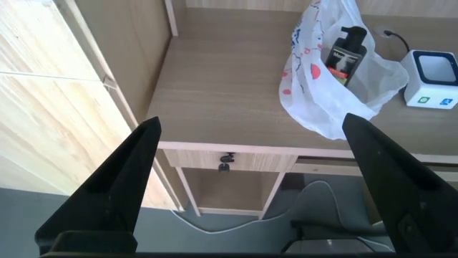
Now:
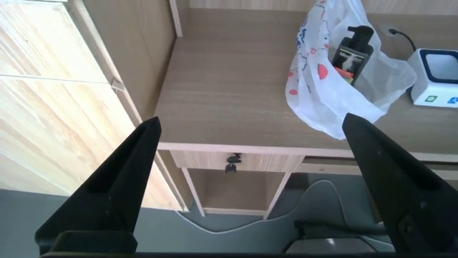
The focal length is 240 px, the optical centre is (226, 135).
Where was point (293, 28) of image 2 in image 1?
[288, 28]
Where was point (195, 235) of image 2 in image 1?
[190, 235]
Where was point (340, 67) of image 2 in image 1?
[334, 68]
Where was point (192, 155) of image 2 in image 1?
[186, 154]
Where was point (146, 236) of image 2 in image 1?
[141, 235]
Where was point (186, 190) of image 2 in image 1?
[181, 189]
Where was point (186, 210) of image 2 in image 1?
[181, 209]
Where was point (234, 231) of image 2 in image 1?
[229, 231]
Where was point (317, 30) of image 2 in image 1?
[311, 30]
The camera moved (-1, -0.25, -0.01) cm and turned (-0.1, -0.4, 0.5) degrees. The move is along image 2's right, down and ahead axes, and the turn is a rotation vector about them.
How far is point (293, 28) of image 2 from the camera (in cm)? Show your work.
Match in image 1: (288, 28)
Lens distortion: small
Corrected for the turn = (288, 28) rotated by (0.1, 0.4, -0.5) degrees = (289, 27)
Parallax in x = 289 - 293 = -4 px, too small to triangulate
Depth by eye: about 64.4 cm
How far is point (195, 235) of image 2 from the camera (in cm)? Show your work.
Match in image 1: (190, 235)
Lens distortion: small
Corrected for the turn = (190, 235) rotated by (0.1, 0.4, -0.5) degrees = (193, 235)
Parallax in x = 193 - 195 = -2 px, too small to triangulate
Depth by eye: about 100.5 cm
